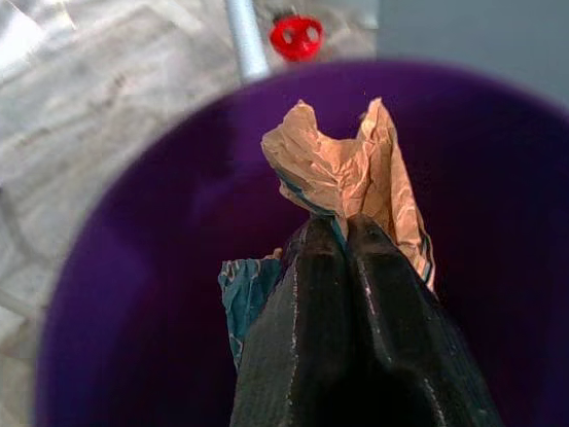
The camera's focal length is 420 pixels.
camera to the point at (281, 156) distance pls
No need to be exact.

11 cm.

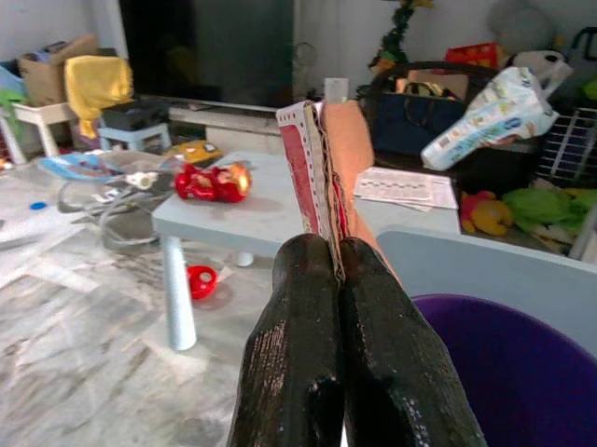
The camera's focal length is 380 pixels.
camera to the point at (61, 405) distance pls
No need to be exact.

95 cm.

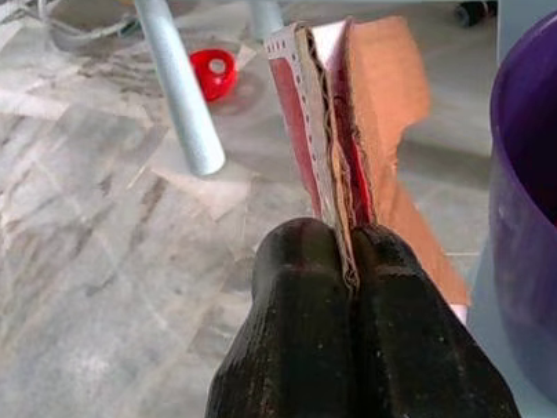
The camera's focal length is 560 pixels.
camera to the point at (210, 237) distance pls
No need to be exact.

105 cm.

